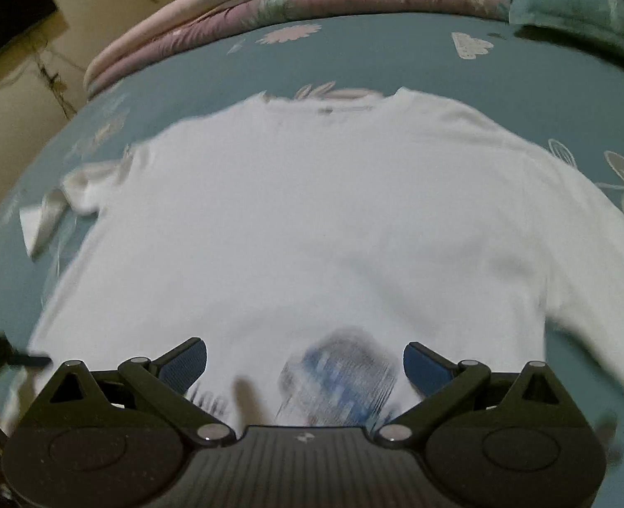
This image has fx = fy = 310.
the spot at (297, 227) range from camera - 9.0 inches
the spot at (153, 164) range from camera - 13.8 inches
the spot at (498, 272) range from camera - 6.6 inches
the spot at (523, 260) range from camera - 6.5 inches
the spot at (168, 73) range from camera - 25.8 inches
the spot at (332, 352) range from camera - 6.7 inches
